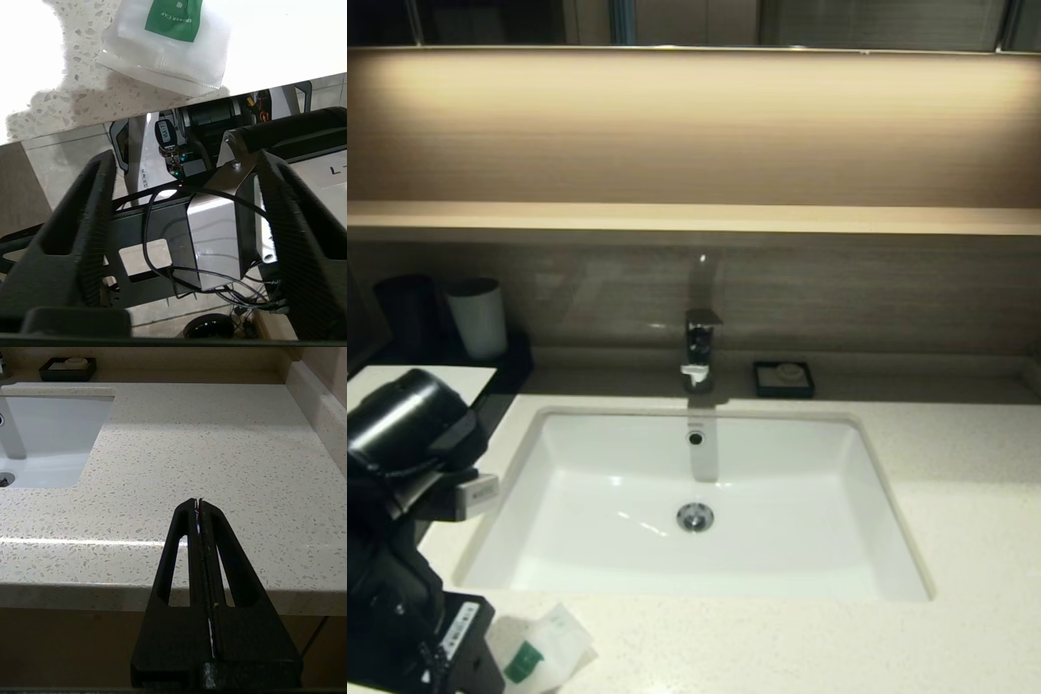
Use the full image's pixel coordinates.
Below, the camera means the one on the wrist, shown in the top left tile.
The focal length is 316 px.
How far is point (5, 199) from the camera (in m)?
0.913
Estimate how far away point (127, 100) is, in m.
0.189
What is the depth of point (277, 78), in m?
0.195
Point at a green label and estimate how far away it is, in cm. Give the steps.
Pixel: (174, 17)
Opposite edges: (147, 15), (200, 21)
Apparent span = sqrt((200 - 147)**2 + (21 - 15)**2) = 53 px
Real span ~ 2.6 cm
Distance from the camera = focal length * real span / apparent span = 316 * 2.6 / 53 = 15.5 cm
